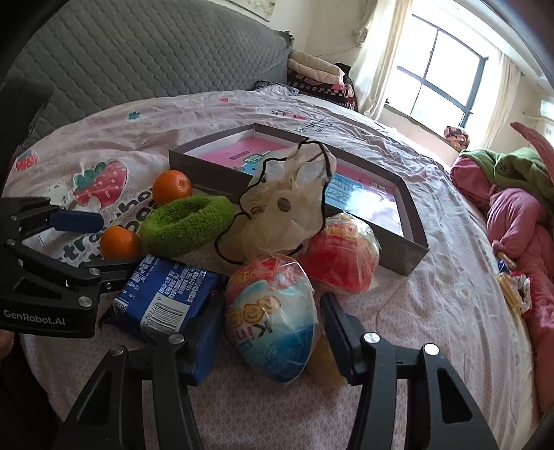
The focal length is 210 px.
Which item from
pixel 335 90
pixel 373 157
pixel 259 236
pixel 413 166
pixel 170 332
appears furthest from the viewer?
pixel 335 90

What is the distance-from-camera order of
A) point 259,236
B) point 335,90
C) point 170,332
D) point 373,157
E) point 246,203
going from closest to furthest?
point 170,332 < point 259,236 < point 246,203 < point 373,157 < point 335,90

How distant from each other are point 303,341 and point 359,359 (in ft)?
0.10

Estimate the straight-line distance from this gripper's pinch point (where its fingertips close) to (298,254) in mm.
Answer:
32

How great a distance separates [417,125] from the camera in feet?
6.56

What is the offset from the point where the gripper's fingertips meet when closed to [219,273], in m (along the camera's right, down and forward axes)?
(-0.037, -0.016, 0.007)

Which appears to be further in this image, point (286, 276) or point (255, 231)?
point (255, 231)

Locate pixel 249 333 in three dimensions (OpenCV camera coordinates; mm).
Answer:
(-12, 41, 90)

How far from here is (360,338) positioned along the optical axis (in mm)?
73

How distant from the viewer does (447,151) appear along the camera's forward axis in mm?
1954

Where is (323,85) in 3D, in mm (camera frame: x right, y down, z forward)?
(428, -1392, 1473)

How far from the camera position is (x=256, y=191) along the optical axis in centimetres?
15.7

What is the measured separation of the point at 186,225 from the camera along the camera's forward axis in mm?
124

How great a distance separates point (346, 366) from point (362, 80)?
9.229 ft

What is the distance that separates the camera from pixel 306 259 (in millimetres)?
135

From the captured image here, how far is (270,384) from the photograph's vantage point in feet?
0.33

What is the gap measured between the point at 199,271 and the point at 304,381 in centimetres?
9.4

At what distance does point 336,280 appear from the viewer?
0.397 feet

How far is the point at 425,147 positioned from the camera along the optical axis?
2106 millimetres

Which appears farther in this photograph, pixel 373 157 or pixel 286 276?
pixel 373 157

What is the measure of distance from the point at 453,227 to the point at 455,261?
133mm

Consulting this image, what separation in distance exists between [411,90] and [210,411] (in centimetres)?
382.9

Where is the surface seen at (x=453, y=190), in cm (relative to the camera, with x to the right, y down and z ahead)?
(58.7, -17.0, 50.0)

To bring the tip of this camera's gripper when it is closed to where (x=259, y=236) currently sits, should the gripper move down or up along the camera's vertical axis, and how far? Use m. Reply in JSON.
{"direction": "up", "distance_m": 0.040}

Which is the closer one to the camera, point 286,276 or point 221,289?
point 286,276

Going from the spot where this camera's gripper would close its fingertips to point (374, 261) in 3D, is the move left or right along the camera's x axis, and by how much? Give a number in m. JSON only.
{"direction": "right", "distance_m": 0.063}
